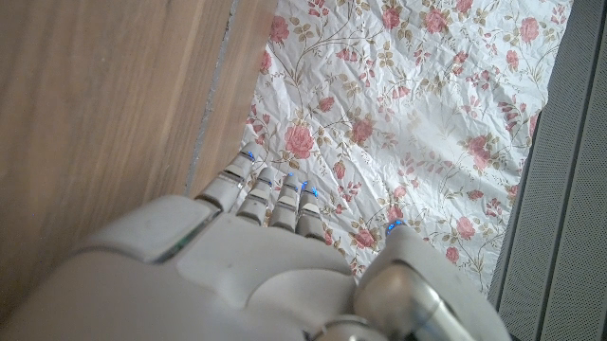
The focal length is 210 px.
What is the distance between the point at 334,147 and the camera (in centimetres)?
57.0

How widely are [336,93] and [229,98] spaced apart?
303 mm

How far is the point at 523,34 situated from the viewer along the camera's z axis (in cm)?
61.0

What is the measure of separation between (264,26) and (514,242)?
1.659 metres

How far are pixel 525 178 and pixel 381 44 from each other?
1374mm

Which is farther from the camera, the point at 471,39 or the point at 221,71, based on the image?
the point at 471,39

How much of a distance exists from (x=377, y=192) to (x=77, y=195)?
566mm

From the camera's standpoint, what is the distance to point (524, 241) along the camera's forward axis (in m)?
1.210

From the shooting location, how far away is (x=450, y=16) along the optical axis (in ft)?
1.848

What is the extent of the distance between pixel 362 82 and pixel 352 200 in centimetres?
28.9

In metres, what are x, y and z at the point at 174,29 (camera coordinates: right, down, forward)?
(-0.107, -0.110, 0.170)

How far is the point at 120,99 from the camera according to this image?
0.447 feet

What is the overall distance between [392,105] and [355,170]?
0.630ft

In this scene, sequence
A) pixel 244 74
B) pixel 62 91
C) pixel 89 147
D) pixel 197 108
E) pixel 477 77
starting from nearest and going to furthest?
1. pixel 62 91
2. pixel 89 147
3. pixel 197 108
4. pixel 244 74
5. pixel 477 77

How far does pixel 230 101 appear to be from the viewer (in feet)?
1.195

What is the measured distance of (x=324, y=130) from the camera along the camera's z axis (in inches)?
22.33

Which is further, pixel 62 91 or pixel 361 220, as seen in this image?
pixel 361 220

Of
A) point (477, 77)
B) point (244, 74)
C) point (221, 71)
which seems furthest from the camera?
point (477, 77)

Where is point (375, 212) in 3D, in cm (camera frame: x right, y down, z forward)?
(18.6, 8.8, 58.1)

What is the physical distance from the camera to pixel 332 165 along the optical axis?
0.567m

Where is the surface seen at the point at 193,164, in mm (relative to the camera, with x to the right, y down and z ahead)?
(-147, -16, 273)

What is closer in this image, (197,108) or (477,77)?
(197,108)

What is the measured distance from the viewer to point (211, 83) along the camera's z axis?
0.872 ft
